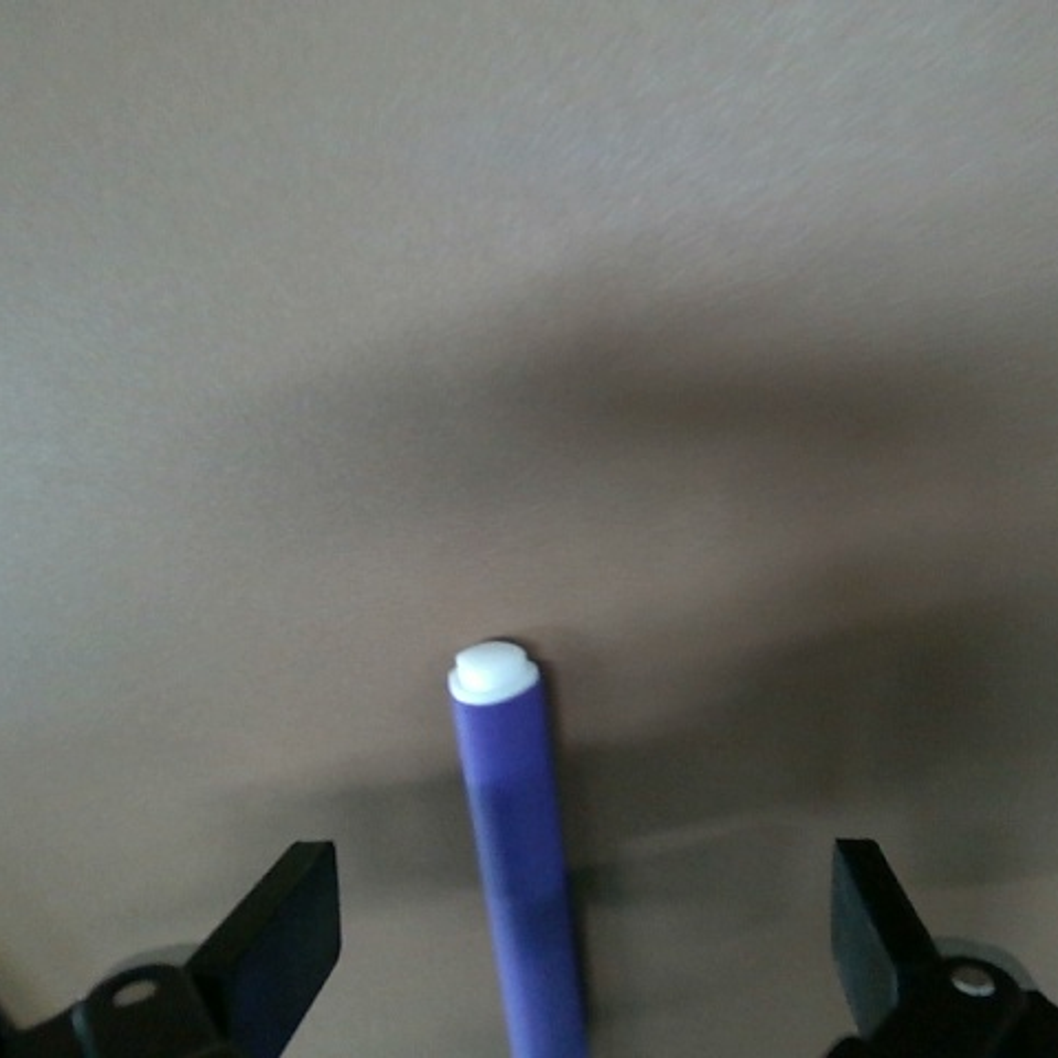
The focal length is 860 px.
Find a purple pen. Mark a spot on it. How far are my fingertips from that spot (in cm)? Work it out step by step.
Where the fingertips would meet: at (585, 861), depth ≈ 16.4 cm
Purple pen: at (497, 693), depth ≈ 14.2 cm
Forward = object depth - fingertip depth = 14.2 - 16.4 = -2.2 cm
Right of the fingertips ≈ -1.3 cm
Down from the fingertips ≈ -3.7 cm
Total distance = √(forward² + right² + down²) = √((-2.2)² + (-1.3)² + (-3.7)²) = 4.5 cm
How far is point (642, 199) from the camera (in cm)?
12.0
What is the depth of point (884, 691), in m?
0.141
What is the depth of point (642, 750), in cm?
15.0
